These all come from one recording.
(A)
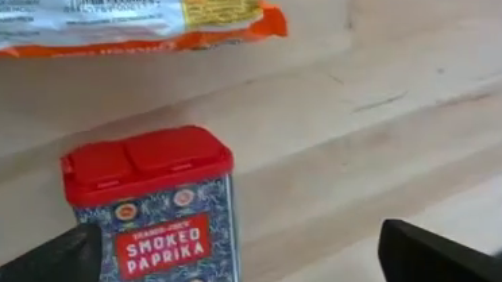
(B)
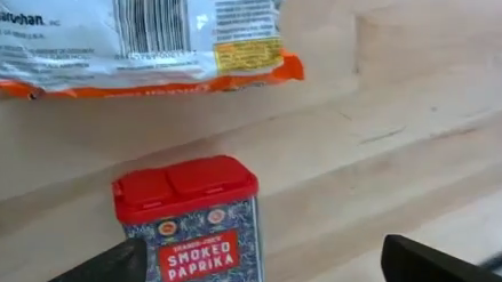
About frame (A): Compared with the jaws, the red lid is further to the left in the image.
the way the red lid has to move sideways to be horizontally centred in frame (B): right.
